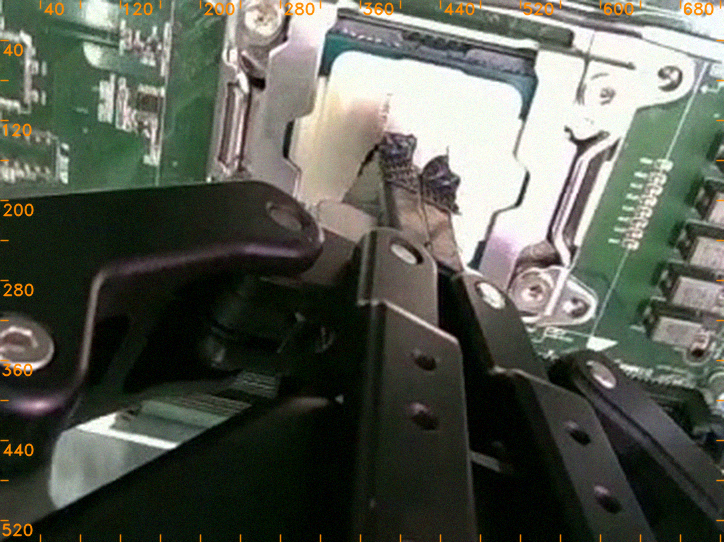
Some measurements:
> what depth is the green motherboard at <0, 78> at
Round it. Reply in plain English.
I'd say 0.17 m.
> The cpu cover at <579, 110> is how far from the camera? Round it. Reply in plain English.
0.16 m, roughly.
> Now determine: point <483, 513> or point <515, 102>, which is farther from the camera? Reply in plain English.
I think point <515, 102>.
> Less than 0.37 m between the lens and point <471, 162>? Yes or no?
yes
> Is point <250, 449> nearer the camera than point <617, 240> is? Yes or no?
yes
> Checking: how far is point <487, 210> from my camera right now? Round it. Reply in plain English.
Close to 0.17 m.
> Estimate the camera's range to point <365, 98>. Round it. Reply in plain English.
Maybe 0.16 m.
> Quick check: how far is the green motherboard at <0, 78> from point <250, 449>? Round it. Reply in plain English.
Somewhere around 0.13 m.
